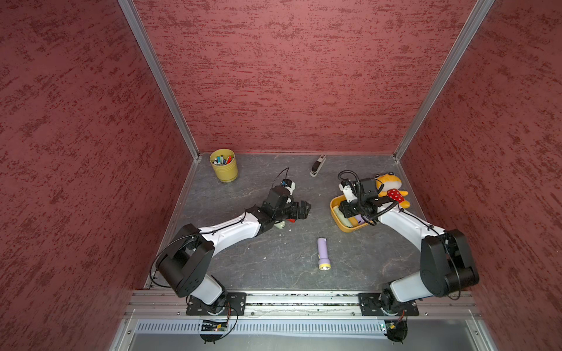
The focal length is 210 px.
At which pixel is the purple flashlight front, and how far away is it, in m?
(324, 263), 0.817 m
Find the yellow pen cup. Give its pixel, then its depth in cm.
(224, 161), 106.5 cm
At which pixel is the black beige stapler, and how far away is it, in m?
(317, 165), 1.121 m
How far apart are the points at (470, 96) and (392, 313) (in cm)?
82.7
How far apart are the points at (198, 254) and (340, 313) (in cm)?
58.4
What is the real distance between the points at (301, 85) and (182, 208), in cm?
80.6
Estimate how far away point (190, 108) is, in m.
1.039
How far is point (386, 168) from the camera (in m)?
1.182
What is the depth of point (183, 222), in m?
0.976
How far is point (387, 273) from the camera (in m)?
0.830
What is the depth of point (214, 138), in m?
1.189
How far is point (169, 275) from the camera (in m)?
0.450
